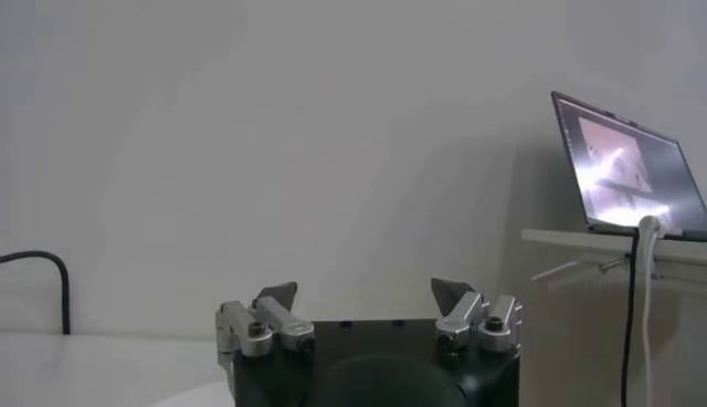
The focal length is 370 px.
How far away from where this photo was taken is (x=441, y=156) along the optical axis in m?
0.598

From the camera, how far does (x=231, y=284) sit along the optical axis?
0.502m

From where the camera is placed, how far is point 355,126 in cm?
55.2

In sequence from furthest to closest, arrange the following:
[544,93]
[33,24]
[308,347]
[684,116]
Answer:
[684,116]
[544,93]
[33,24]
[308,347]

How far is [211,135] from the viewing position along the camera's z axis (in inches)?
19.26

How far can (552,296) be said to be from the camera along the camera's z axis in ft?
2.019

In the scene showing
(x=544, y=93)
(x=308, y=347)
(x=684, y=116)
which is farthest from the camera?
(x=684, y=116)

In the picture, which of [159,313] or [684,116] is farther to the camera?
[684,116]

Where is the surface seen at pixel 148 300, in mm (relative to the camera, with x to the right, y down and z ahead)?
(-271, 117, 472)

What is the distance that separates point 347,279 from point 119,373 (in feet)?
0.983

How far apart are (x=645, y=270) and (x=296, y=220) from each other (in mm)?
416

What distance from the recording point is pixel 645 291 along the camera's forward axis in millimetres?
359

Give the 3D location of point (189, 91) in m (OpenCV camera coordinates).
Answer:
(-0.221, -0.157, 0.479)

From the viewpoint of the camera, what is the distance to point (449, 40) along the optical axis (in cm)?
60.1

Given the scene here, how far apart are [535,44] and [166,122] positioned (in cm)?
63.0

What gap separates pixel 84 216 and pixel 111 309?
122 mm

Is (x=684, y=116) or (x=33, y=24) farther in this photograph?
(x=684, y=116)

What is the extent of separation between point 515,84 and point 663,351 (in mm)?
453

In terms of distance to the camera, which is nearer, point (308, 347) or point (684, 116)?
point (308, 347)

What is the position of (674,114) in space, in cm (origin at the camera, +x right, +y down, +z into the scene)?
(67.8, -20.4, 76.7)

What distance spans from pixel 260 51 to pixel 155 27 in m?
0.132

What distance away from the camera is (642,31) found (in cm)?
73.9

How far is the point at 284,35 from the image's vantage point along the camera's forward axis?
0.515 m
